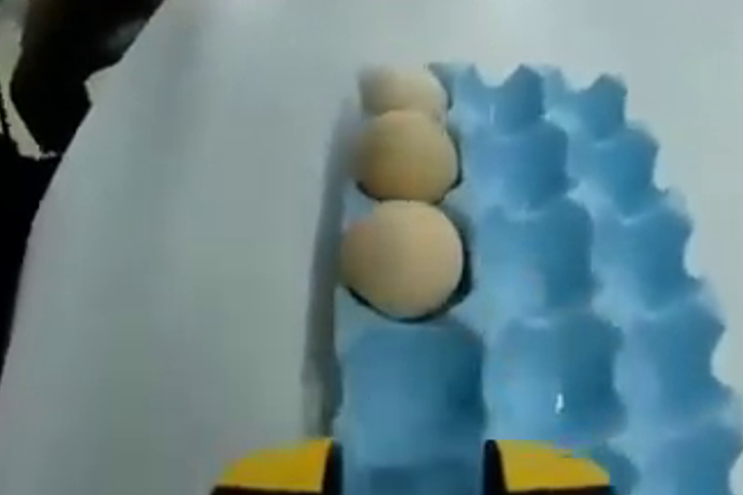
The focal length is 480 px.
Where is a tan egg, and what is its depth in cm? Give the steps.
Pixel: (403, 247)
Edge pixels: (341, 260), (463, 260)
Size in pixels = 463 - 341 = 122 px
True size: about 4.0 cm
Distance from the camera = focal length * true size / size in pixels = 480 * 4.0 / 122 = 15.7 cm
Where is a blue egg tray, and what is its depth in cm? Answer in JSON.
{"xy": [578, 332], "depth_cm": 15.9}
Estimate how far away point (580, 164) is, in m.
0.208
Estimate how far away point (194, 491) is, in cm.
14.8
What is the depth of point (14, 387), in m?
0.163
